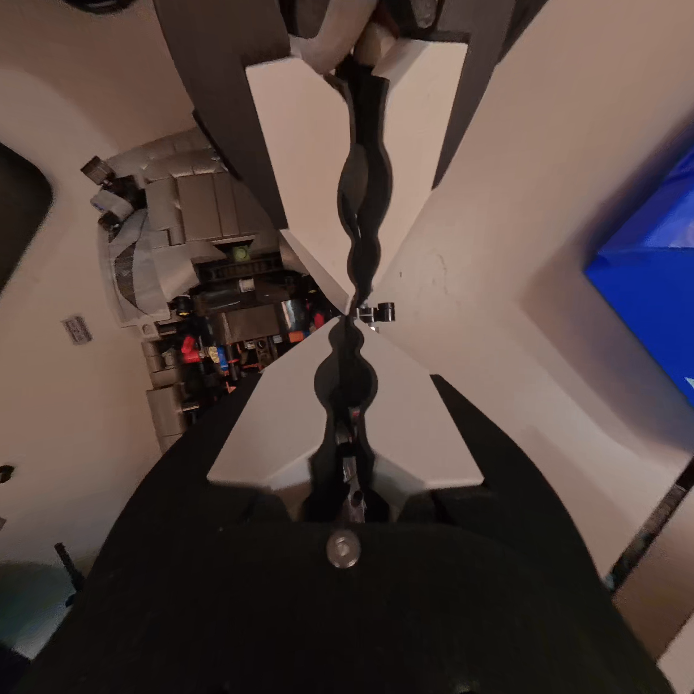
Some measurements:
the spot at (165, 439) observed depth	14.5 cm
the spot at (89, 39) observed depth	16.2 cm
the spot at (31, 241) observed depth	17.1 cm
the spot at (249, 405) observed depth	8.3 cm
